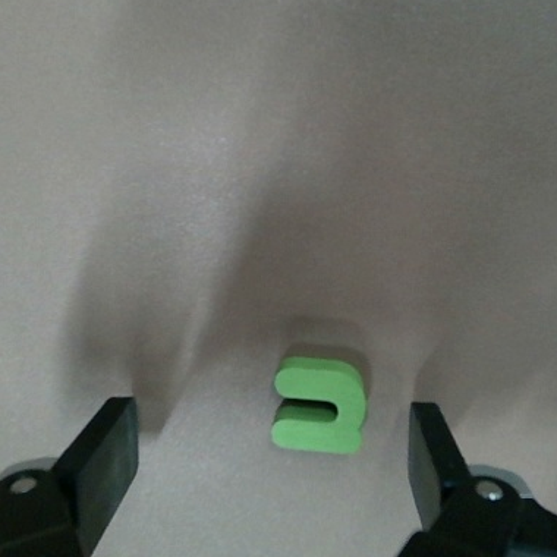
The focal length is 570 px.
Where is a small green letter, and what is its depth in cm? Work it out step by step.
Pixel: (321, 415)
Edge pixels: (315, 450), (323, 359)
Span in pixels = √((323 - 315)² + (450 - 359)²) = 91 px
Actual span ≈ 2.4 cm
Distance = focal length × actual span / span in pixels = 570 × 2.4 / 91 = 15.0 cm
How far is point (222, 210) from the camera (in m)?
0.149
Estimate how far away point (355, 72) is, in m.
0.142
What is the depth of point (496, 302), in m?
0.150
